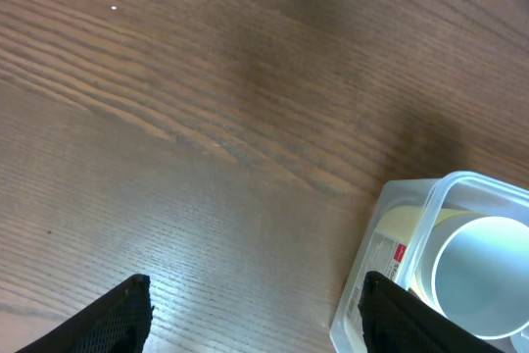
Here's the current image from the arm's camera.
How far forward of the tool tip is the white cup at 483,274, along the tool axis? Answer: 10.7 cm
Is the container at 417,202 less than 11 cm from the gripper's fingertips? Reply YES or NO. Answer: NO
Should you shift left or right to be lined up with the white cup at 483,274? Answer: right
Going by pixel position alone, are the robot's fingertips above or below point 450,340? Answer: above
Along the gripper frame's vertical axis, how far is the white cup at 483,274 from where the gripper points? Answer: down by 9.4 cm
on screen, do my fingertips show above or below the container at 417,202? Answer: below
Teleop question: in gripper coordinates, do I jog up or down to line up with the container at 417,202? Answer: down
